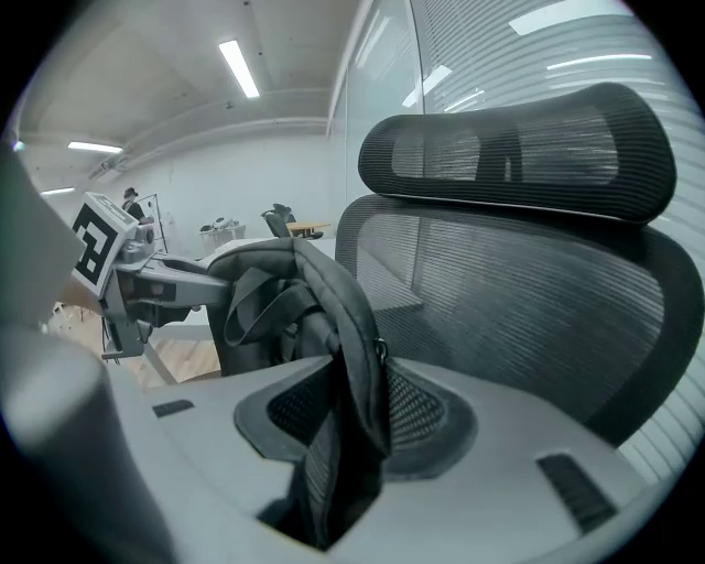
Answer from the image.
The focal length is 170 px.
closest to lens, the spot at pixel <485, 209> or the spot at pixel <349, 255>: spot at pixel <485, 209>
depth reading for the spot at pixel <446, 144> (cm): 17
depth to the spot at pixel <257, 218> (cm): 302
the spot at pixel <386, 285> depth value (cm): 28
